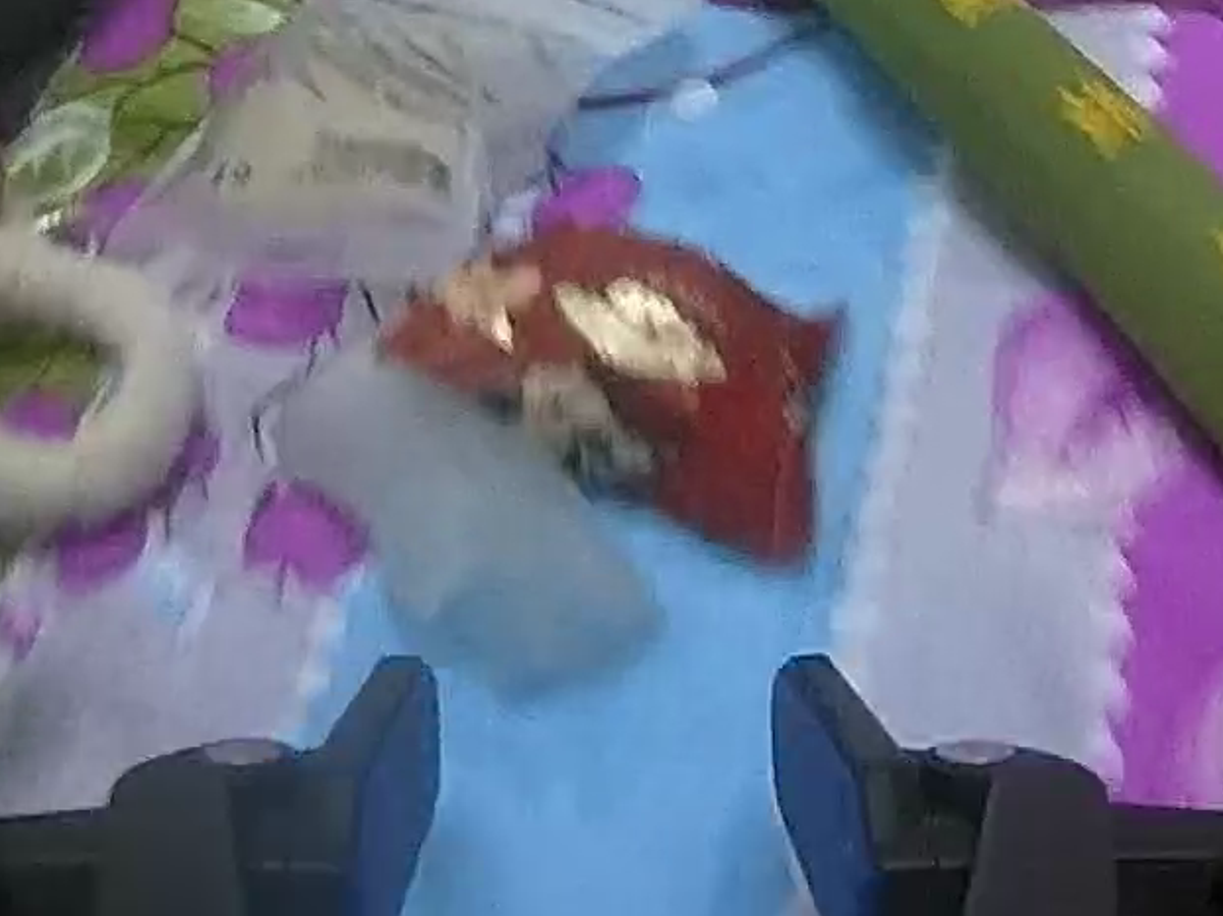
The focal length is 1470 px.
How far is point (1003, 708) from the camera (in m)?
0.206
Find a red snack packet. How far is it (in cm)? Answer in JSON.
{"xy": [649, 364], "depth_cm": 22.9}
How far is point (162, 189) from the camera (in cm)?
28.3
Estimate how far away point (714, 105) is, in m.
0.289
